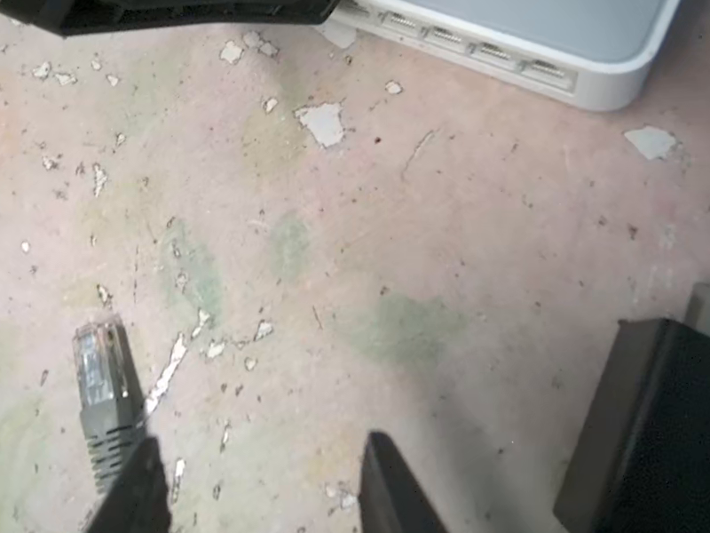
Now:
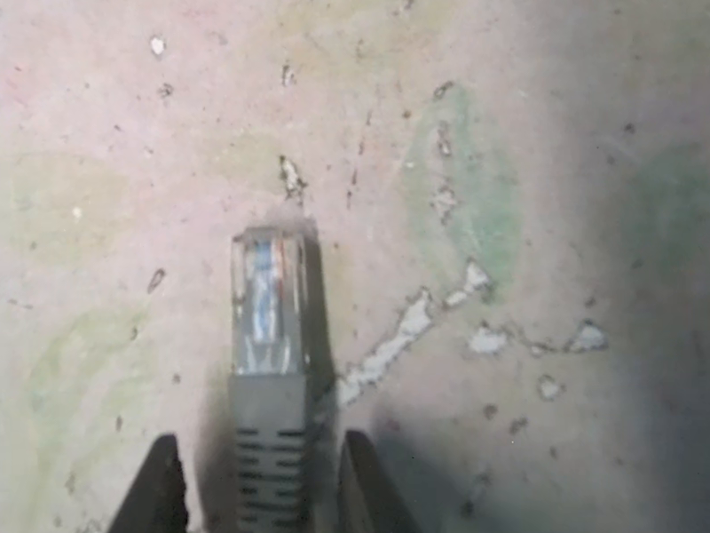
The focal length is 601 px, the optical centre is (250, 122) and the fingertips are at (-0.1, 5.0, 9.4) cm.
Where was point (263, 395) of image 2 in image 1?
[97, 416]
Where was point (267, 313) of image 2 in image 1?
[93, 370]
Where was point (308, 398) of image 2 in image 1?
[125, 411]
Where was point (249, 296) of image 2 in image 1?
[83, 365]
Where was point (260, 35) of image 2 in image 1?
[76, 223]
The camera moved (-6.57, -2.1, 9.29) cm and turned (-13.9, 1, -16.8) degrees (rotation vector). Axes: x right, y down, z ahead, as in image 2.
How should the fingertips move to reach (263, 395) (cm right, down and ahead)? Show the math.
In image 1: (97, 416)
Lens distortion: small
Corrected for the turn = (97, 416) rotated by (13.9, -1, 16.8) degrees = (44, 202)
Disparity in x = 44 - 263 = -219 px
Pixels from centre = 44 - 250 = -206 px
Depth = (focal length * move right - pixels from centre * move ahead) / disparity = (601 * (-6.57) - (-206) * 9.29) / (-219) = (-3948.57 - (-1913.74)) / (-219) = -2034.83 / (-219) = 9.3 cm
Right of the camera ≈ 0.2 cm
Down from the camera ≈ 4.0 cm
Offset = (right, down, depth) - fingertips = (0.2, 4.0, 9.3) - (-0.1, 5.0, 9.4) = (0.3, -1.0, -0.1) cm
Between the fingers? maybe
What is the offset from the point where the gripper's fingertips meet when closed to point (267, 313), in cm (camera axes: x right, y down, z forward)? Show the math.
In image 1: (93, 370)
Lens distortion: small
Corrected for the turn = (93, 370) rotated by (13.9, -1, 16.8) degrees = (50, 162)
Disparity in x = 50 - 267 = -217 px
Pixels from centre = 50 - 250 = -200 px
Depth = (focal length * move right - pixels from centre * move ahead) / disparity = (601 * (-6.57) - (-200) * 9.29) / (-217) = (-3948.57 - (-1858)) / (-217) = -2090.57 / (-217) = 9.6 cm
Right of the camera ≈ 0.3 cm
Down from the camera ≈ 2.9 cm
Offset = (right, down, depth) - fingertips = (0.3, 2.9, 9.6) - (-0.1, 5.0, 9.4) = (0.4, -2.1, 0.2) cm
Between the fingers? no
